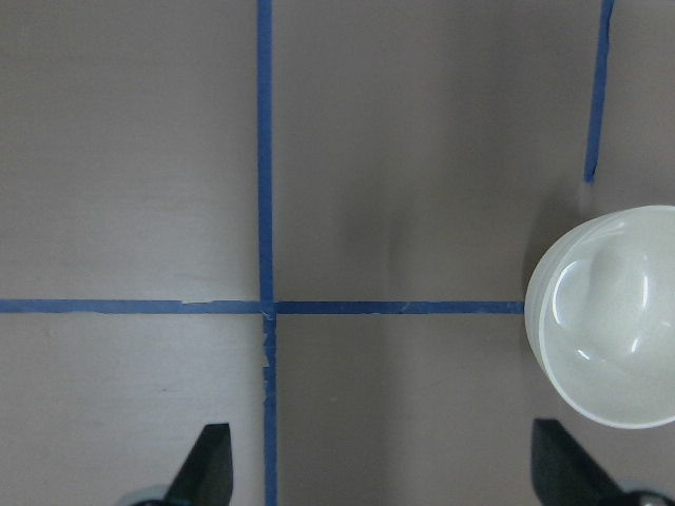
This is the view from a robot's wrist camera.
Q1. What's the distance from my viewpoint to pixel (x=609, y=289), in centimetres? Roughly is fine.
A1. approximately 39 cm

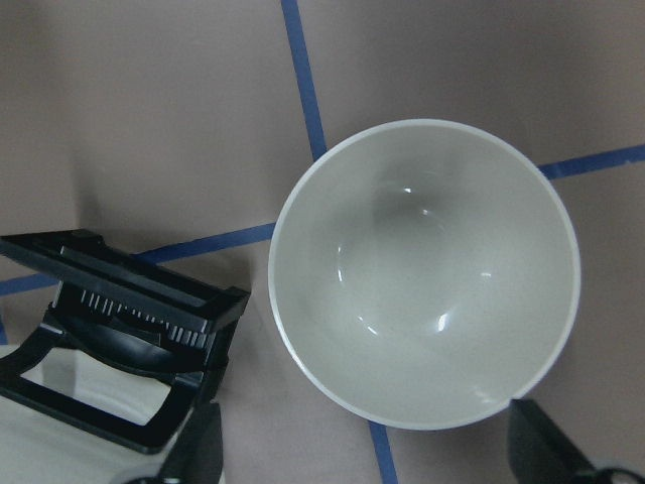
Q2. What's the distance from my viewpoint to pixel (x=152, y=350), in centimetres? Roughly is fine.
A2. approximately 28 cm

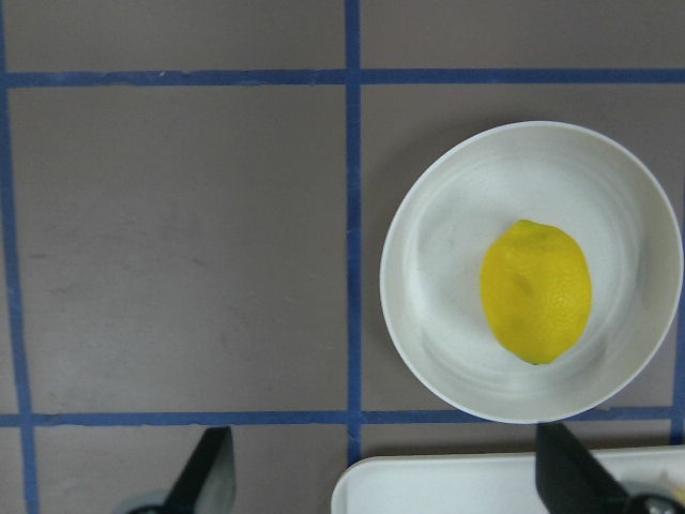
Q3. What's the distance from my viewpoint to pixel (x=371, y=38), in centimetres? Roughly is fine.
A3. approximately 33 cm

